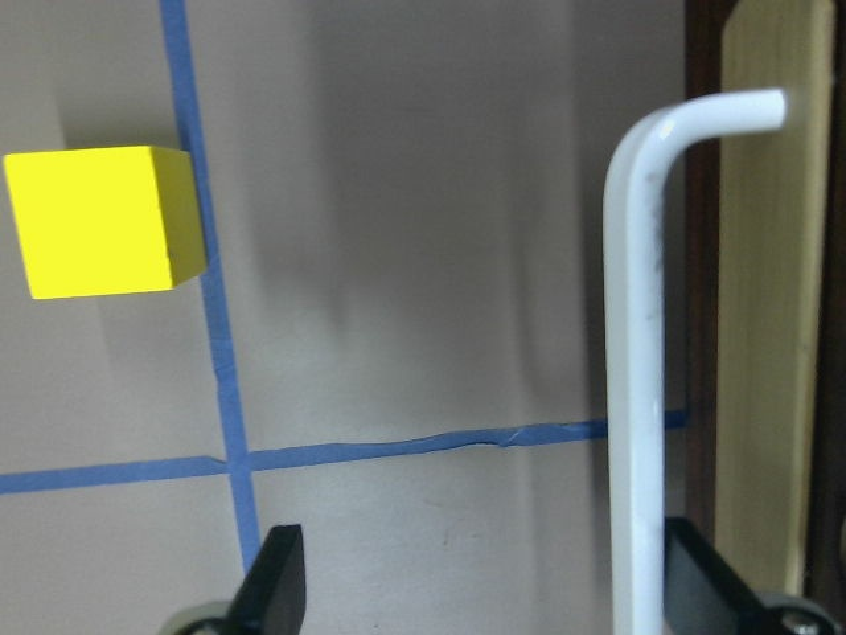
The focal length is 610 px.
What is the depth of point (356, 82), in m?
0.262
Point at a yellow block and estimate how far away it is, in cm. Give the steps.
Pixel: (107, 217)
Edge pixels: (100, 149), (110, 292)
Apparent size = sqrt((110 - 100)**2 + (292 - 149)**2) = 143 px
Actual size ~ 5.0 cm
Depth = focal length * actual size / apparent size = 610 * 5.0 / 143 = 21.3 cm
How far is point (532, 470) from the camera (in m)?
0.308
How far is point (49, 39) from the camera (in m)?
0.246
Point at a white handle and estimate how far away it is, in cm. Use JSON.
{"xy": [648, 151], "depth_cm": 14.6}
